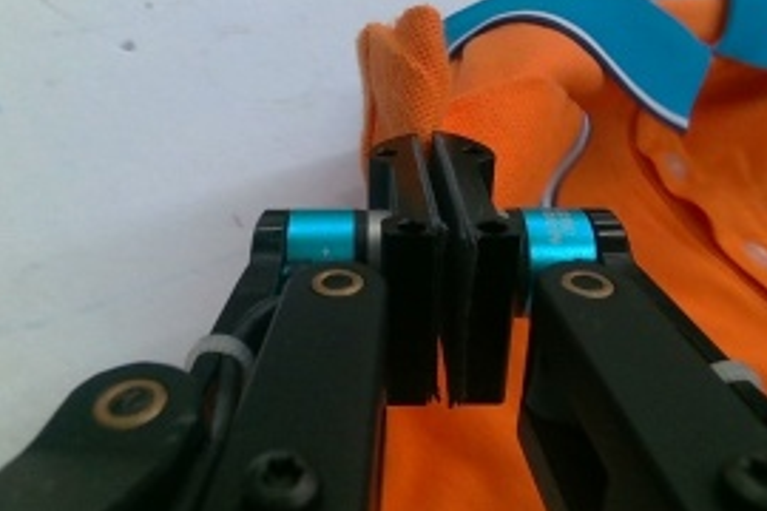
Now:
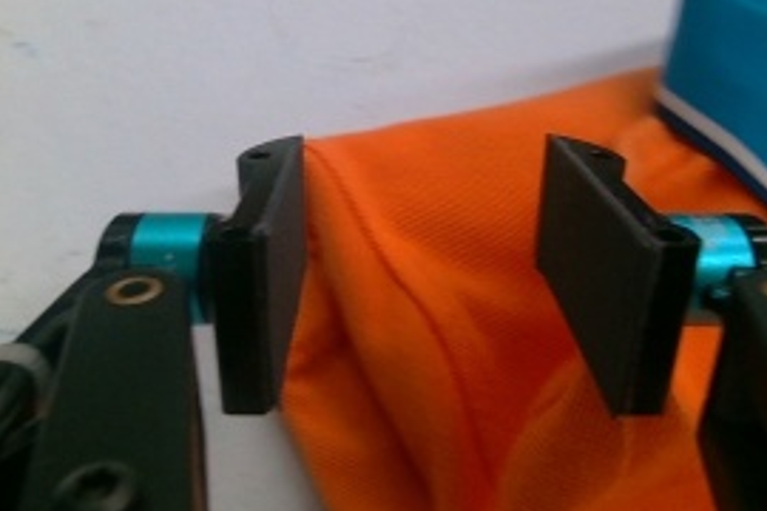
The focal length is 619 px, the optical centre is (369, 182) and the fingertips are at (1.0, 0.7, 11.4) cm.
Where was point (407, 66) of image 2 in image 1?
[320, 104]
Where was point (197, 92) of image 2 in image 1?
[139, 134]
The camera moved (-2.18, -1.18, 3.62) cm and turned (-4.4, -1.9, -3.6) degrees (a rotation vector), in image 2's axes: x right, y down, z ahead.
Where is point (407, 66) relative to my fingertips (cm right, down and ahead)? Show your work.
In image 1: (320, 104)
Lens distortion: small
With the camera's turn undone = (320, 104) rotated by (4.4, 1.9, 3.6) degrees = (347, 53)
Disparity in x = 347 - 407 = -60 px
Pixels from centre = 347 - 369 = -22 px
Depth = (focal length * move right - pixels from centre * move ahead) / disparity = (619 * (-2.18) - (-22) * 3.62) / (-60) = (-1349.42 - (-79.64)) / (-60) = -1269.78 / (-60) = 21.2 cm
Right of the camera = (x - centre x) * depth / focal length = (407 - 369) * 21.2 / 619 = 1.3 cm
Down from the camera = (y - centre y) * depth / focal length = (66 - 182) * 21.2 / 619 = -4.0 cm
Offset = (right, down, depth) - fingertips = (1.3, -4.0, 21.2) - (1.0, 0.7, 11.4) = (0.3, -4.7, 9.8) cm
Between the fingers? no
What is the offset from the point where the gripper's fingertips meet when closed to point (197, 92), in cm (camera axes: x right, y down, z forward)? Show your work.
In image 1: (139, 134)
Lens distortion: small
With the camera's turn undone = (139, 134) rotated by (4.4, 1.9, 3.6) degrees = (165, 73)
Disparity in x = 165 - 197 = -32 px
Pixels from centre = 165 - 369 = -204 px
Depth = (focal length * move right - pixels from centre * move ahead) / disparity = (619 * (-2.18) - (-204) * 3.62) / (-32) = (-1349.42 - (-738.48)) / (-32) = -610.94 / (-32) = 19.1 cm
Right of the camera = (x - centre x) * depth / focal length = (197 - 369) * 19.1 / 619 = -5.3 cm
Down from the camera = (y - centre y) * depth / focal length = (92 - 182) * 19.1 / 619 = -2.8 cm
Offset = (right, down, depth) - fingertips = (-5.3, -2.8, 19.1) - (1.0, 0.7, 11.4) = (-6.3, -3.5, 7.7) cm
Between the fingers? no
